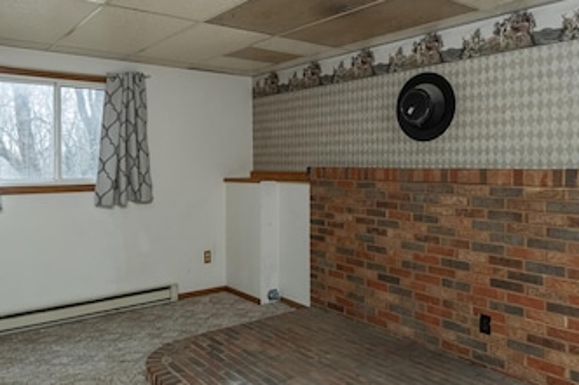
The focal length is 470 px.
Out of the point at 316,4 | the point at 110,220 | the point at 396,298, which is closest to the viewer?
the point at 316,4

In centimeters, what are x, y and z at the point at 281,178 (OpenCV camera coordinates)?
(-8, -14, 434)

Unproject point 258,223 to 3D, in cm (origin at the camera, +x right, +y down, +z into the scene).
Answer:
(-29, 28, 442)

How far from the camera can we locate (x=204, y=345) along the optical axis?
10.6ft

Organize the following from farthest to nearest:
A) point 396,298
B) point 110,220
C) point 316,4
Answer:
point 110,220 → point 396,298 → point 316,4

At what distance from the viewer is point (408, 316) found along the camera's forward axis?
336 cm

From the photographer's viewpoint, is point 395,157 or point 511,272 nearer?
point 511,272

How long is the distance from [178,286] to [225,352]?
1.57 metres

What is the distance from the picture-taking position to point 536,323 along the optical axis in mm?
2713

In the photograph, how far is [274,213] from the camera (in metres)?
4.47

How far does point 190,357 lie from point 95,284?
1507 millimetres

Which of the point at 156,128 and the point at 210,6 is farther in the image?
the point at 156,128

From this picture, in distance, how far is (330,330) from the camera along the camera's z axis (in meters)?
3.54

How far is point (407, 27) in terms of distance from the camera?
3209mm

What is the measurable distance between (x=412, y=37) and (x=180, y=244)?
2773 mm

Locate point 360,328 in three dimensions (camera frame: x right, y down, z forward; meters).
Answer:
(0.51, 0.99, 3.59)

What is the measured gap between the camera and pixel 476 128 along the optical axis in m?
3.14

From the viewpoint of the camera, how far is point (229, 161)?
16.1 ft

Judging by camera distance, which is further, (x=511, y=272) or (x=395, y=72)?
(x=395, y=72)

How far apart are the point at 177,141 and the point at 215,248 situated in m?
1.14

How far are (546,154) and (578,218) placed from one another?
44 centimetres

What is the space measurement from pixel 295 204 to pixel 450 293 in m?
1.63

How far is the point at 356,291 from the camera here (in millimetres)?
3729
